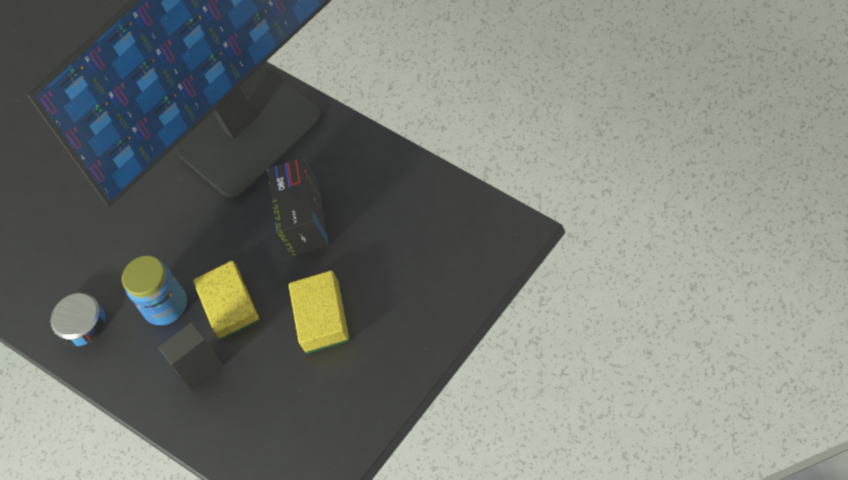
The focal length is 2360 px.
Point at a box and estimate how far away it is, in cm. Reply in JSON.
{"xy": [191, 356], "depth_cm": 371.1}
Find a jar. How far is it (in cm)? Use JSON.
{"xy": [154, 290], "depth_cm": 376.1}
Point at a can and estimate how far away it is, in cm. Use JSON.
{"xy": [77, 319], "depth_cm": 385.3}
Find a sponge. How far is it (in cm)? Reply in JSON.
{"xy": [319, 312], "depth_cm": 373.5}
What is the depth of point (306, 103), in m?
3.985
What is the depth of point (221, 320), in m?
3.786
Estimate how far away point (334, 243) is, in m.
3.841
